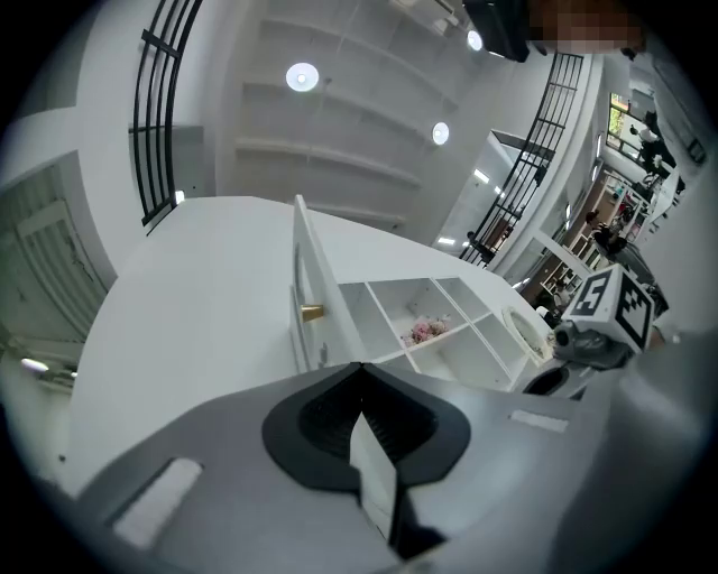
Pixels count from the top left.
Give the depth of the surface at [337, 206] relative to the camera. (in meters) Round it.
~4.23 meters

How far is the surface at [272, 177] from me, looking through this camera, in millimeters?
~3154 millimeters

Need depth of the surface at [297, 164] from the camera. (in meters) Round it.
~3.17 meters

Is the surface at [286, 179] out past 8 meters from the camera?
no

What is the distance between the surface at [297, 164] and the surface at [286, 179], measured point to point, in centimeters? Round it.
~44 centimeters

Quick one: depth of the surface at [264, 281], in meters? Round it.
~0.78 meters

